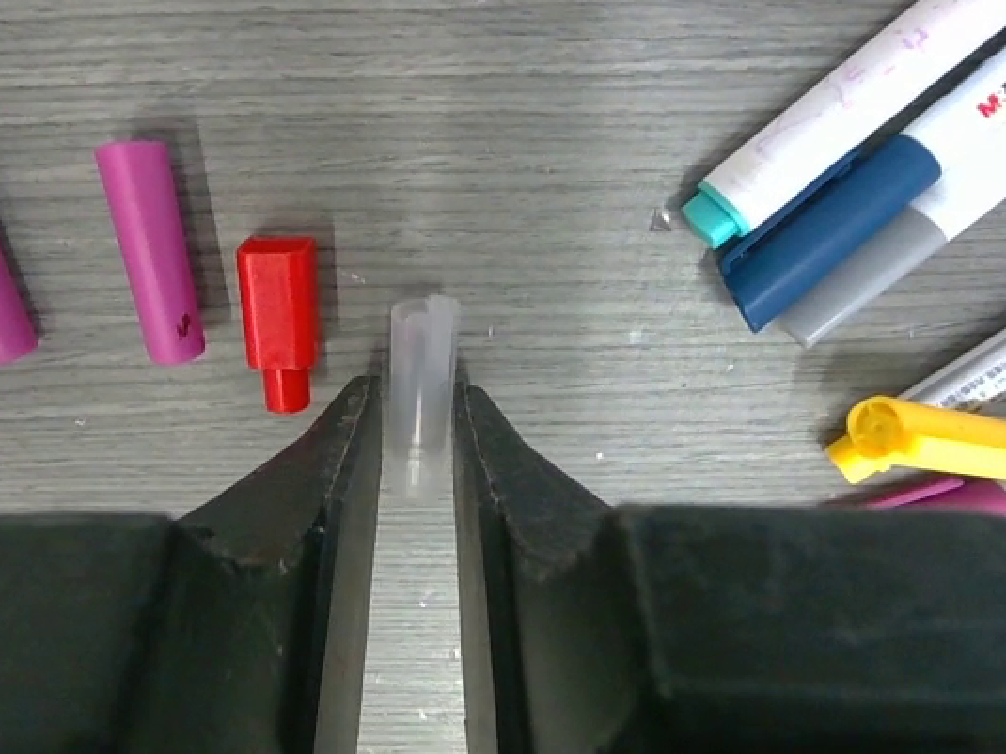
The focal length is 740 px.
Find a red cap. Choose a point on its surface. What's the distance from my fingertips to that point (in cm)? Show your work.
Where the fingertips would meet: at (412, 397), depth ~ 14.9 cm
Red cap: at (279, 281), depth ~ 13.4 cm
Forward = object depth - fingertip depth = 13.4 - 14.9 = -1.5 cm
Right of the fingertips ~ -2.4 cm
Down from the fingertips ~ -2.3 cm
Total distance = sqrt(forward**2 + right**2 + down**2) = sqrt((-1.5)**2 + (-2.4)**2 + (-2.3)**2) = 3.6 cm
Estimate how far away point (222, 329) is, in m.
0.15
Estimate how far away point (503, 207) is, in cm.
14.1
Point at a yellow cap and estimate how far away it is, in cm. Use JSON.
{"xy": [894, 433], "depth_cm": 13.3}
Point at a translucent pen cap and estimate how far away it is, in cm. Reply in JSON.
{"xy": [416, 465], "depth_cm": 15.5}
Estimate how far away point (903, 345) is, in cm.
14.9
